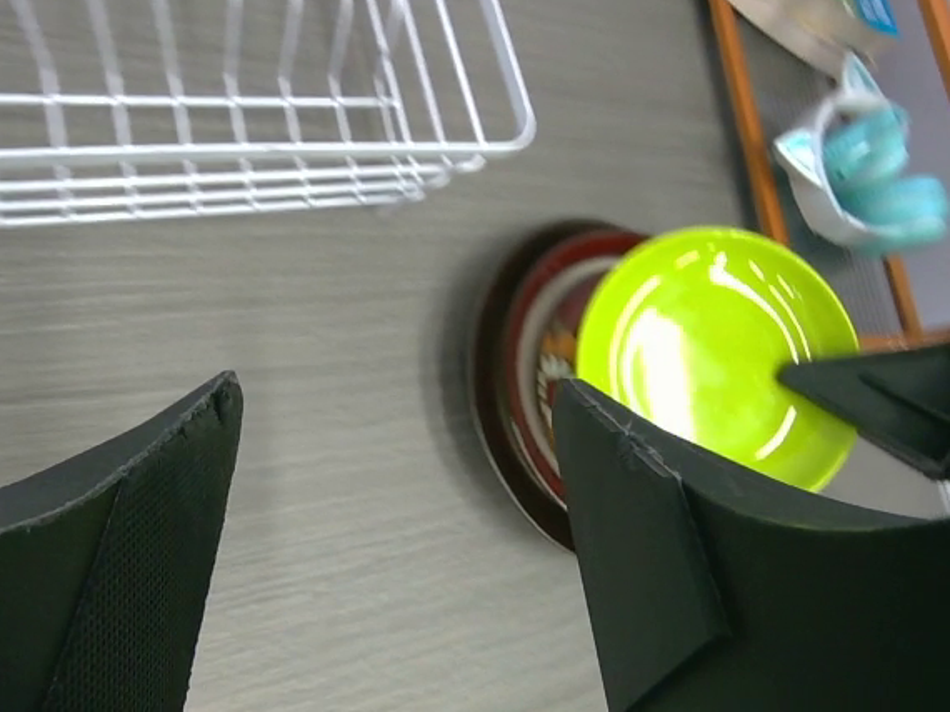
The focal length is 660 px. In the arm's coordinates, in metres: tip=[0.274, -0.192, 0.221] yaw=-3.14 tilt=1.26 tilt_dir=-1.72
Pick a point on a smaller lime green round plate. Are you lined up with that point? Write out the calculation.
Smaller lime green round plate: pixel (692, 324)
Where the gripper would land if lowered straight down: (229, 481)
Offset right in the image: about 0.216 m
Offset up in the image: about 0.082 m
Image right, in the arm's axes = (cos(yaw), sin(yaw)) = (cos(-3.14), sin(-3.14)) = (-1.000, -0.002)
Image up, in the arm's axes = (-sin(yaw), cos(yaw)) = (0.002, -1.000)
Move = offset right * image right + offset up * image up = 0.216 * (-1.000, -0.002) + 0.082 * (0.002, -1.000) = (-0.216, -0.082) m
Goal = tip + move = (0.274, -0.192) + (-0.216, -0.082) = (0.058, -0.274) m
Length of the move = sqrt((-0.216)^2 + (-0.082)^2) = 0.231 m
Lined up (within 0.02 m)? 0.231 >= 0.02, so no
